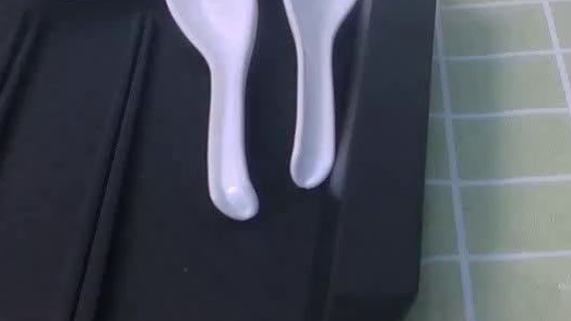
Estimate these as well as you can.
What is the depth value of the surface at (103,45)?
Maybe 44.4 cm.
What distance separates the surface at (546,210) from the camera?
Depth: 33.4 cm.
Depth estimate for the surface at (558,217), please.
The depth is 33.0 cm.
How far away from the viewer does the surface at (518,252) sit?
The surface at (518,252) sits about 32.1 cm away.
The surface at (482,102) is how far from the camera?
It's 38.3 cm away.
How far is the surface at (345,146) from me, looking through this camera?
Depth: 34.0 cm.
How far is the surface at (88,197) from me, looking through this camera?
Roughly 36.8 cm.
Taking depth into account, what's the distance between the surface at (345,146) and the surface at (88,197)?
I'd say 9.6 cm.
